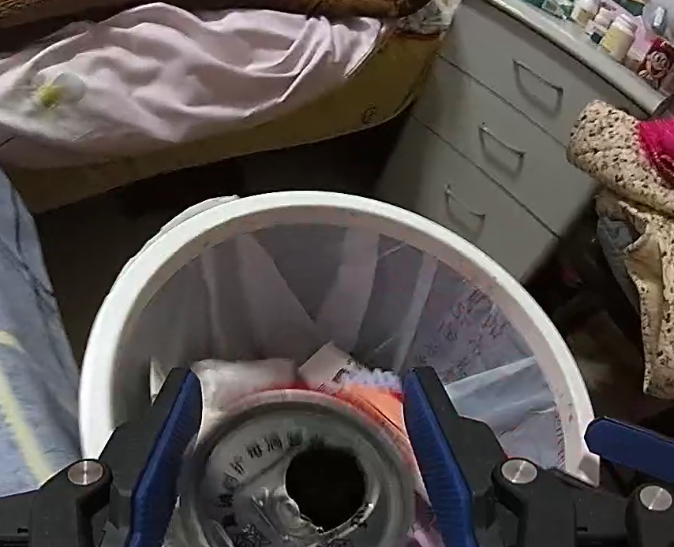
Nearer to camera: the point at (x=235, y=200), or the point at (x=342, y=494)?
Answer: the point at (x=342, y=494)
Nearer to camera: the point at (x=661, y=295), or the point at (x=580, y=229)?
Answer: the point at (x=661, y=295)
Nearer to camera: the point at (x=316, y=318), or the point at (x=249, y=380)?
Answer: the point at (x=249, y=380)
What's the camera's distance to the point at (x=537, y=376)?
Answer: 25.5 centimetres
I'm wondering how far the point at (x=580, y=229) is from the point at (x=537, y=376).
Answer: 61.0 centimetres
